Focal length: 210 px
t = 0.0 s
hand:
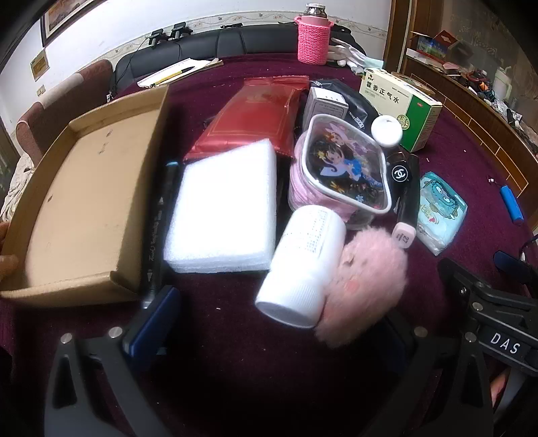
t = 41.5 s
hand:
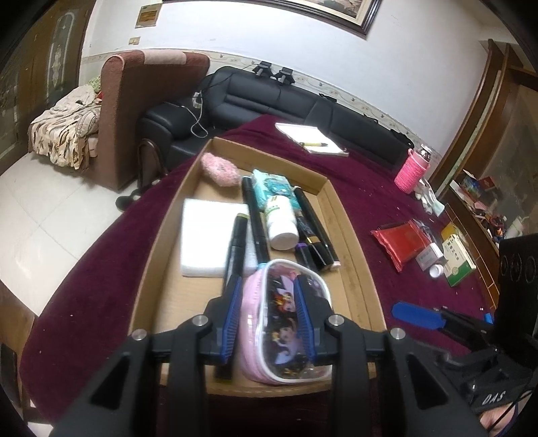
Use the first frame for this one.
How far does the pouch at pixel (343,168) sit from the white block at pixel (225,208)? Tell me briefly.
That's roughly 8.0 cm.
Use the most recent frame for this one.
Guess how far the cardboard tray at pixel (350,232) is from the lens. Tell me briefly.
About 25.4 cm.
